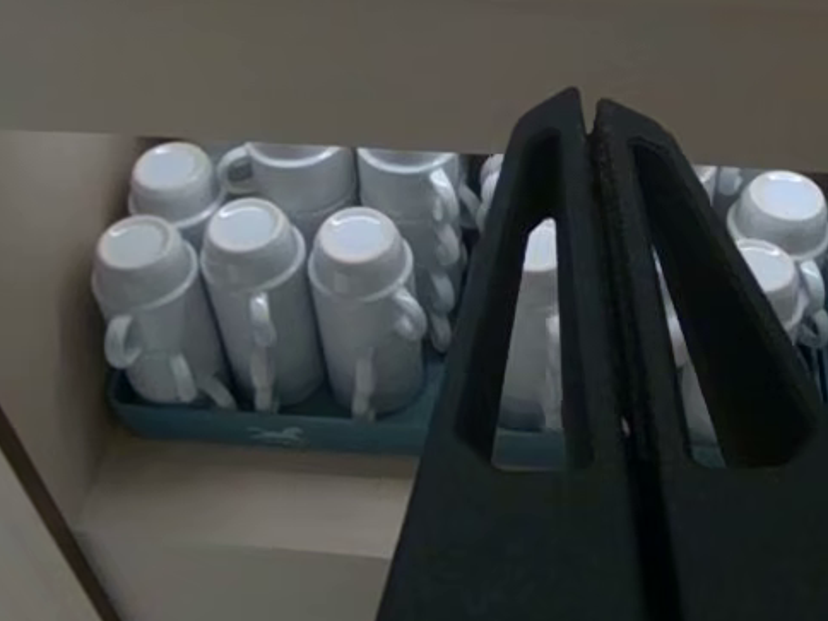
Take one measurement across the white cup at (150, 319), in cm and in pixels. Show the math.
Real span ~ 7.0 cm
Edges: (105, 330), (210, 306)
Span in pixels = sqrt((210 - 105)**2 + (330 - 306)**2) = 108 px
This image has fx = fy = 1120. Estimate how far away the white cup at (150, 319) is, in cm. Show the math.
Distance from the camera = focal length * real span / span in pixels = 1120 * 7.0 / 108 = 72.6 cm
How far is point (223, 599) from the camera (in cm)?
84.3
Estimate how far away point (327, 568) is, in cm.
79.5
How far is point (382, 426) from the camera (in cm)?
80.7
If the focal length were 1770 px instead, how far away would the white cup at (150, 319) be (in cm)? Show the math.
Distance from the camera = focal length * real span / span in pixels = 1770 * 7.0 / 108 = 114.7 cm
